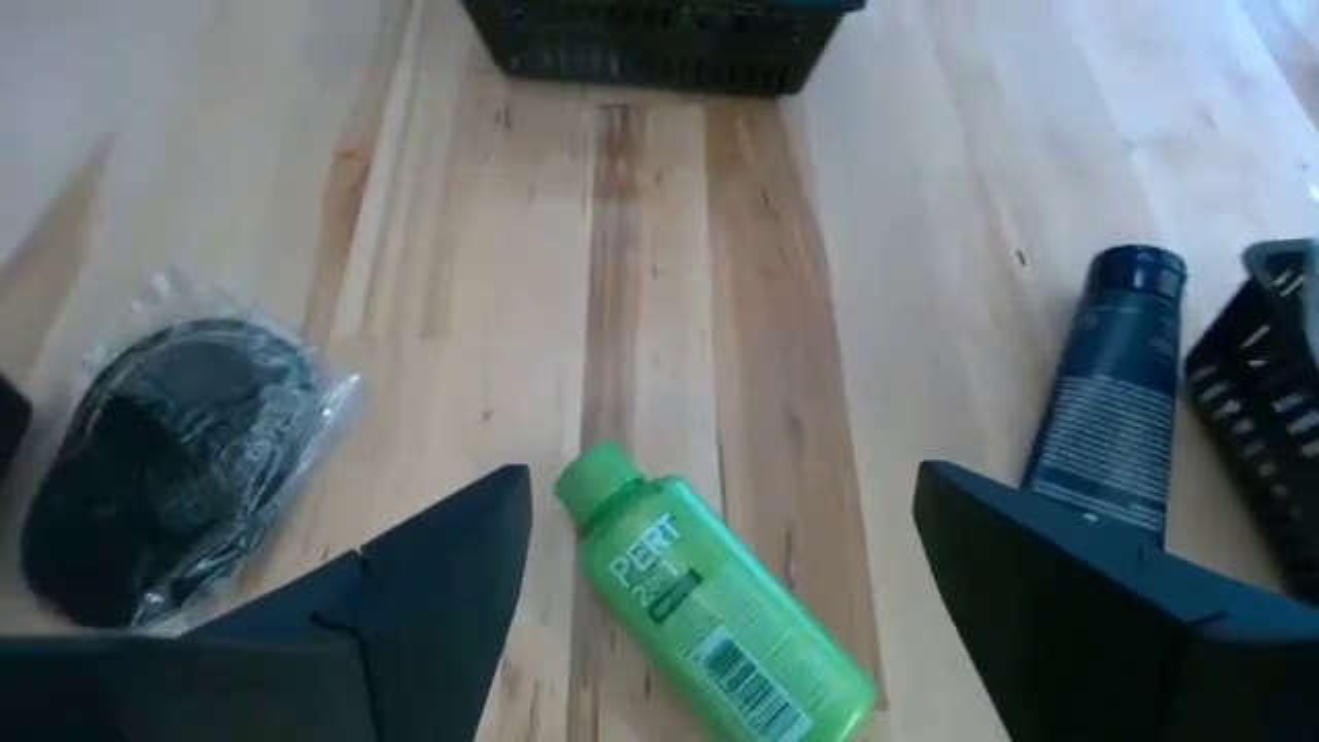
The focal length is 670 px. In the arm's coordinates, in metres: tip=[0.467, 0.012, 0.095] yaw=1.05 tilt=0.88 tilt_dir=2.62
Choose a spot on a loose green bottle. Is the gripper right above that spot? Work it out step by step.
Loose green bottle: pixel (709, 604)
Going straight down, the gripper lands at: (714, 580)
Error right in the image ≈ -0.001 m
Error up in the image ≈ -0.006 m
Image right, in the arm's axes = (cos(yaw), sin(yaw)) = (cos(1.05), sin(1.05)) = (0.498, 0.867)
Image up, in the arm's axes = (-sin(yaw), cos(yaw)) = (-0.867, 0.498)
Move = error right · image right + error up · image up = -0.001 · (0.498, 0.867) + (-0.006) · (-0.867, 0.498) = (0.005, -0.004) m
Target = tip + move = (0.467, 0.012) + (0.005, -0.004) = (0.472, 0.008) m
Length of the move = √(0.005² + (-0.004)²) = 0.006 m
Lined up (within 0.02 m)? 0.006 < 0.02, so yes
